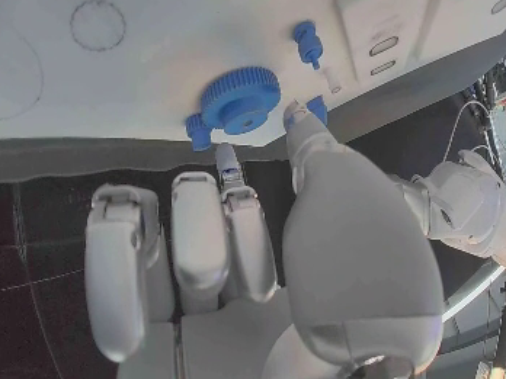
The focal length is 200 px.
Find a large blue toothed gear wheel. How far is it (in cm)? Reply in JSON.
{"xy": [239, 102], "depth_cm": 13.2}
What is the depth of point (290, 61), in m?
0.135
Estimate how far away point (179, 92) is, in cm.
11.8
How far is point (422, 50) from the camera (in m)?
0.142
